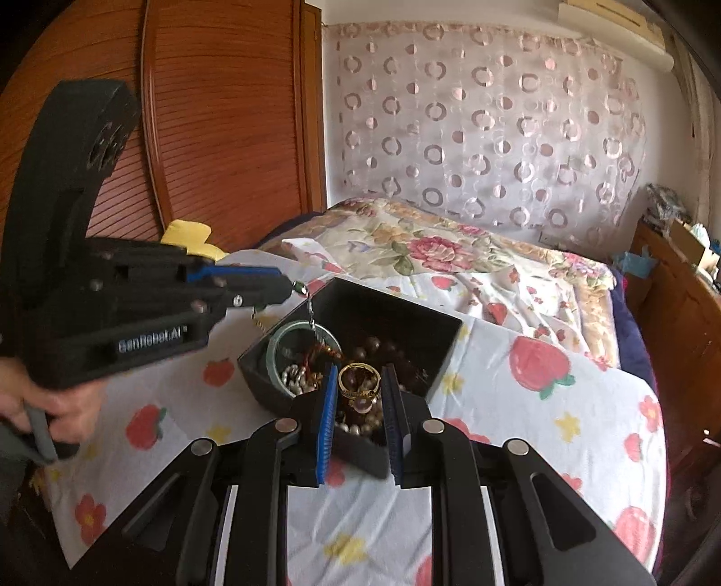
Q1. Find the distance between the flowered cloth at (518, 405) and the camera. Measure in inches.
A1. 8.1

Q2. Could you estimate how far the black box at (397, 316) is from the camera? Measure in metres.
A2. 0.238

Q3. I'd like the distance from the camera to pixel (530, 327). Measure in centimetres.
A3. 62.4

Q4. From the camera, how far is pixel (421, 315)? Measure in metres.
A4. 0.226

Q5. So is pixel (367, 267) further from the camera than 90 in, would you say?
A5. nope

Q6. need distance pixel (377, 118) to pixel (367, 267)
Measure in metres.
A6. 1.469

